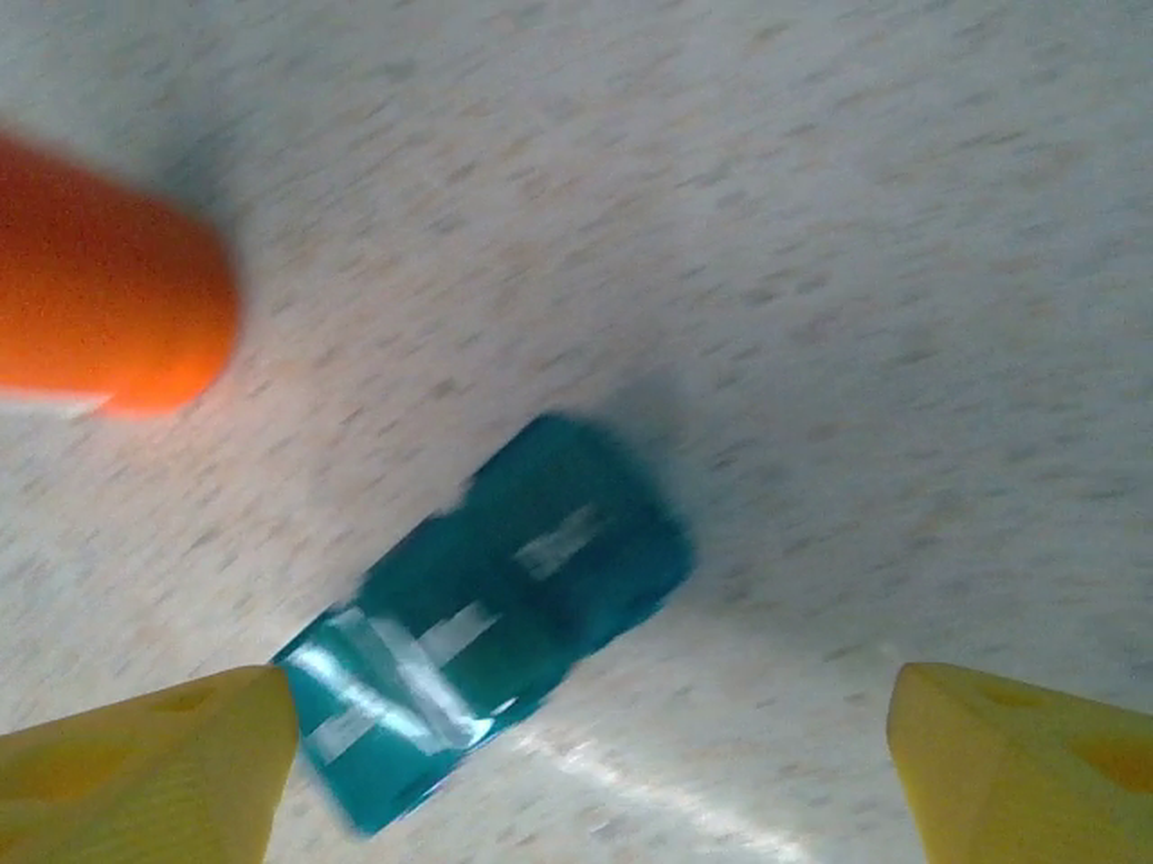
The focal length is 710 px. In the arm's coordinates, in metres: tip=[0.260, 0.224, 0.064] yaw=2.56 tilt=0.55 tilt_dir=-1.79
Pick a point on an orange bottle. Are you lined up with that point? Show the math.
Orange bottle: pixel (101, 288)
Where the gripper would land: (631, 637)
Gap right in the image ≈ -0.096 m
Gap up in the image ≈ 0.065 m
Image right, in the arm's axes = (cos(yaw), sin(yaw)) = (cos(2.56), sin(2.56)) = (-0.836, 0.549)
Image up, in the arm's axes = (-sin(yaw), cos(yaw)) = (-0.549, -0.836)
Move = gap right × image right + gap up × image up = -0.096 × (-0.836, 0.549) + 0.065 × (-0.549, -0.836) = (0.045, -0.107) m
New position = tip + move = (0.260, 0.224) + (0.045, -0.107) = (0.305, 0.117) m
Distance to move = √(0.045² + (-0.107)²) = 0.116 m
Lined up (within 0.02 m)? 0.116 ≥ 0.02, so no
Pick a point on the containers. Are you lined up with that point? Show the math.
Containers: pixel (489, 614)
Where the gripper would land: (631, 637)
Gap right in the image ≈ -0.024 m
Gap up in the image ≈ 0.004 m
Image right, in the arm's axes = (cos(yaw), sin(yaw)) = (cos(2.56), sin(2.56)) = (-0.836, 0.549)
Image up, in the arm's axes = (-sin(yaw), cos(yaw)) = (-0.549, -0.836)
Move = gap right × image right + gap up × image up = -0.024 × (-0.836, 0.549) + 0.004 × (-0.549, -0.836) = (0.018, -0.017) m
New position = tip + move = (0.260, 0.224) + (0.018, -0.017) = (0.278, 0.207) m
Distance to move = √(0.018² + (-0.017)²) = 0.025 m
Lined up (within 0.02 m)? 0.025 ≥ 0.02, so no
